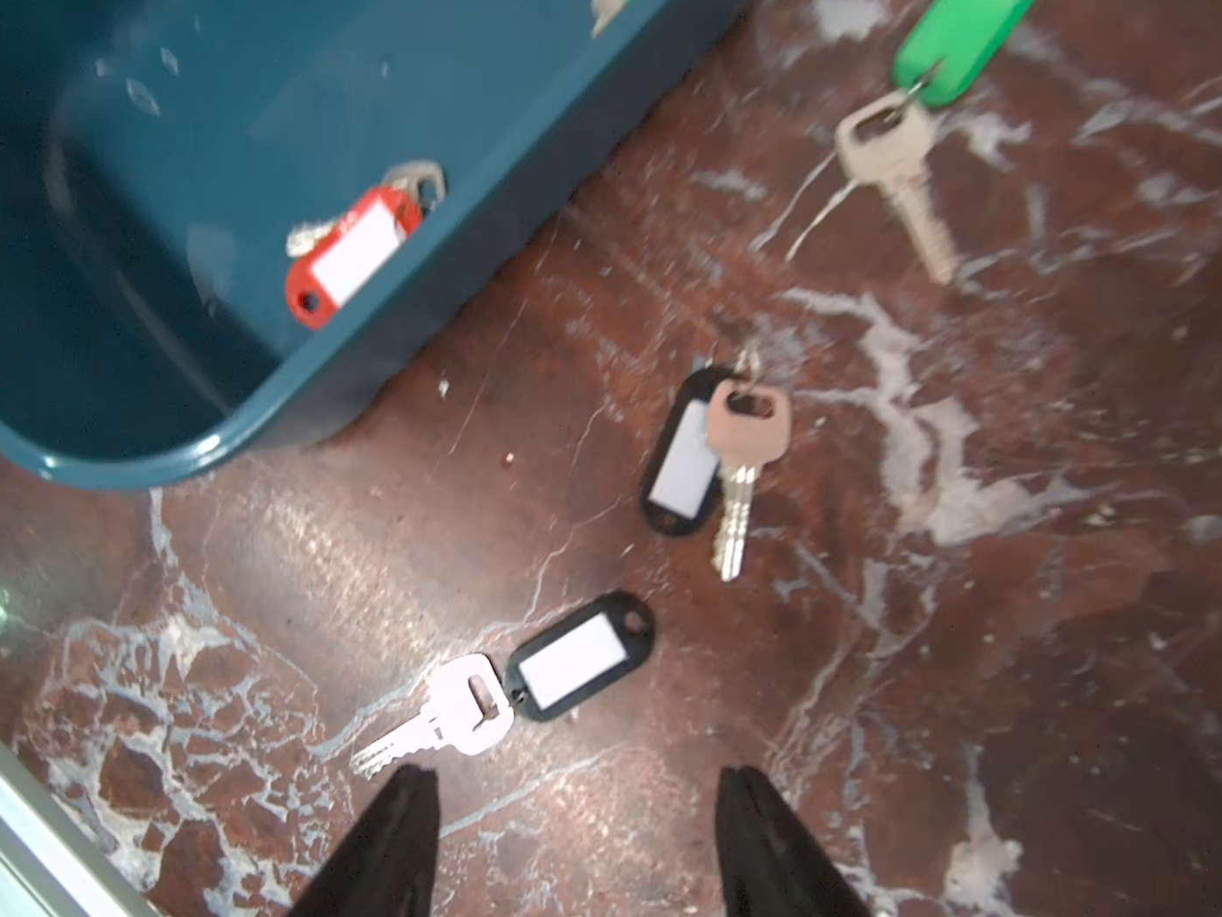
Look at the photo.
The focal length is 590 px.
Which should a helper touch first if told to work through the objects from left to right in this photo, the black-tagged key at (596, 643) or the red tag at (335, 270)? the red tag
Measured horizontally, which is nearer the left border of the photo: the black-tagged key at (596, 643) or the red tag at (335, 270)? the red tag
